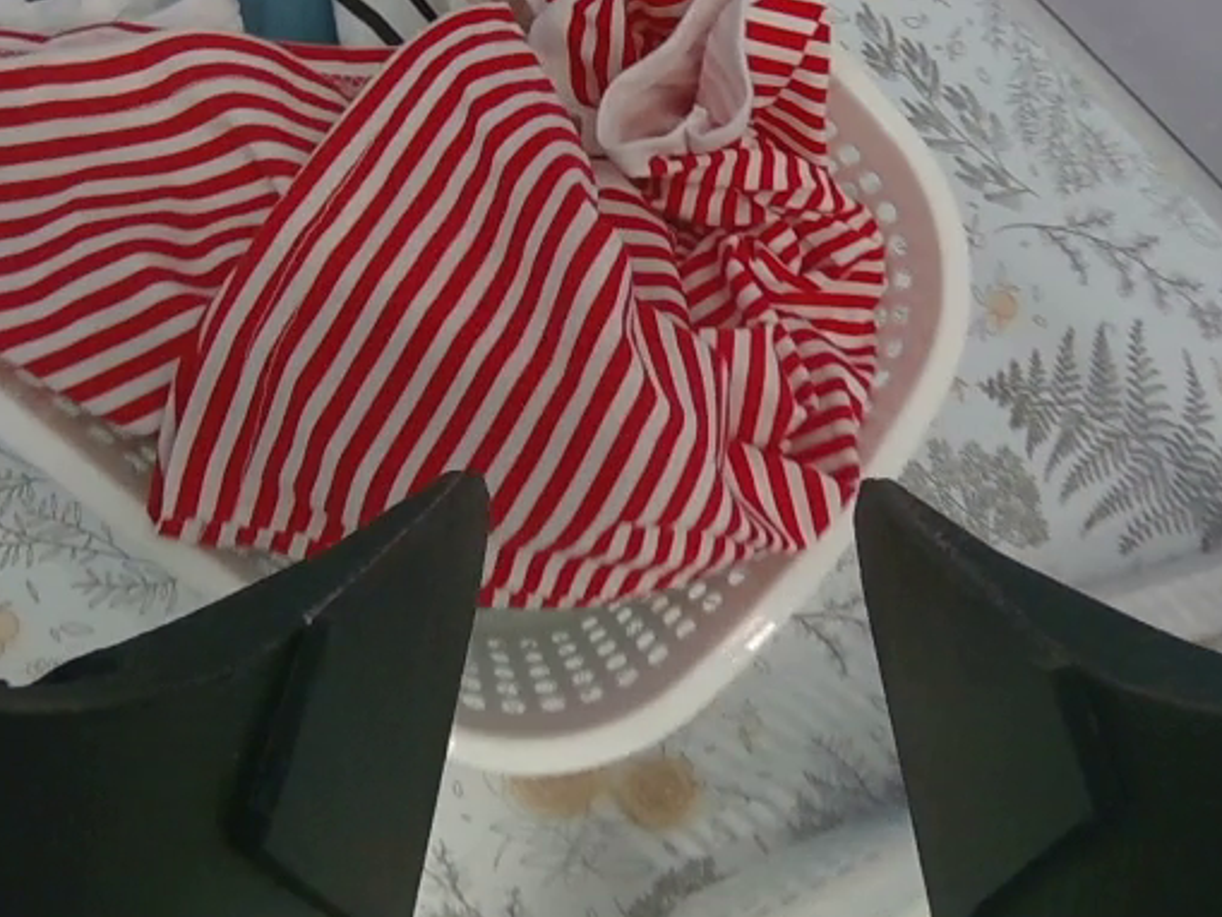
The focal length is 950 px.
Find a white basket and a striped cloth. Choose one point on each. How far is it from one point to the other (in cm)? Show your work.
White basket: pixel (570, 687), depth ≈ 28.6 cm
Striped cloth: pixel (356, 274), depth ≈ 23.7 cm
Gap in the image plane ≈ 12.9 cm
Depth gap = 28.6 - 23.7 = 4.9 cm
Distance = √(gap in the image plane² + depth gap²) = √(12.9² + 4.9²) = 13.8 cm
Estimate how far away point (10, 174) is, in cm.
23.2
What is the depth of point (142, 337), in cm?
23.4
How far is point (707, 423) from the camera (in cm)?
25.0
